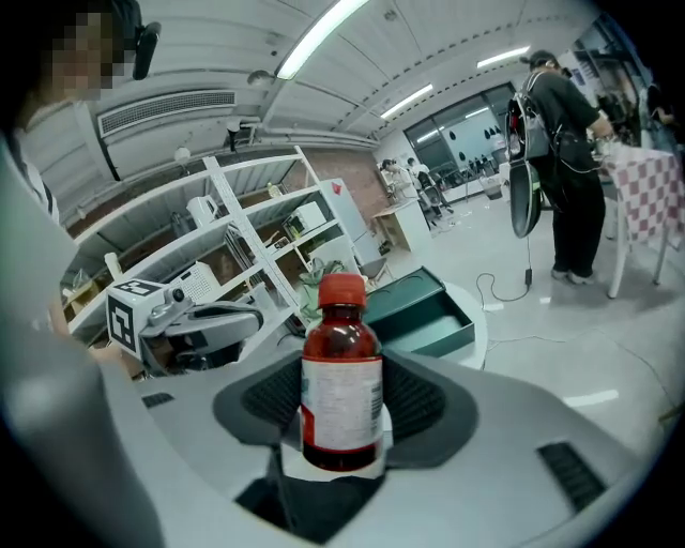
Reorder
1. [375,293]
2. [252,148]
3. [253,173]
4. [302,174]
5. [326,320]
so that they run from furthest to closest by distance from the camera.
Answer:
[302,174] > [252,148] > [253,173] > [375,293] > [326,320]

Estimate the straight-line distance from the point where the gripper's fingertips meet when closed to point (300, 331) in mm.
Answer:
1836

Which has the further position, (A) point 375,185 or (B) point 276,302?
(A) point 375,185

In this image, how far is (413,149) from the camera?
11.937 feet

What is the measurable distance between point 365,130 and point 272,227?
12.264ft

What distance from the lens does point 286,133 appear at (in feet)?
5.81

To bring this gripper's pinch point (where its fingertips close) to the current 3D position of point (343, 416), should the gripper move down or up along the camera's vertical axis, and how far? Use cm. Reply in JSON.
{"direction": "down", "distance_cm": 2.5}

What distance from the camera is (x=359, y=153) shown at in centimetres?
372.6

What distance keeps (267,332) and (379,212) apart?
3.55m

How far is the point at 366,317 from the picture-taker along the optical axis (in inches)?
16.70

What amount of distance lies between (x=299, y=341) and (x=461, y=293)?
153.8cm

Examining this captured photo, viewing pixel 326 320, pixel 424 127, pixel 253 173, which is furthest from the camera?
pixel 424 127

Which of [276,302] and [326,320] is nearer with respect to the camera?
[326,320]

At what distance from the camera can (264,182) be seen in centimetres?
168.3

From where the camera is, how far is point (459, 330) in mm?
245

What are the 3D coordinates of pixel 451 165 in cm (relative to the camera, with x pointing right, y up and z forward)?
(300.5, 289.5, 349.0)

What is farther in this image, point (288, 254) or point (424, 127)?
point (424, 127)

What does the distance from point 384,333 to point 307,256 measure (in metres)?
1.64

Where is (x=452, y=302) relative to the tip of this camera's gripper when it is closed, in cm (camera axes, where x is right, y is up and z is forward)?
(26.5, -2.3, 22.6)

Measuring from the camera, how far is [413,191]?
2.51m

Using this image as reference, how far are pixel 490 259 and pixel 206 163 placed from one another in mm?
2701

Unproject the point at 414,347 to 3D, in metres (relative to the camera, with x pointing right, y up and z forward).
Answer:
(0.173, -0.185, 0.346)

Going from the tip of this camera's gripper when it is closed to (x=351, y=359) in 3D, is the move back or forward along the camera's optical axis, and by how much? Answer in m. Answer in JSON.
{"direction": "back", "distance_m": 0.031}

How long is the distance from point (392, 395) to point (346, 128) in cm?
402.2

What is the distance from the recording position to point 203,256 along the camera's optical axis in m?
1.30

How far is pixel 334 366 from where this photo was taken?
73 mm

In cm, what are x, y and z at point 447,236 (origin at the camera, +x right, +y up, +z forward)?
(170.5, 55.1, 230.6)
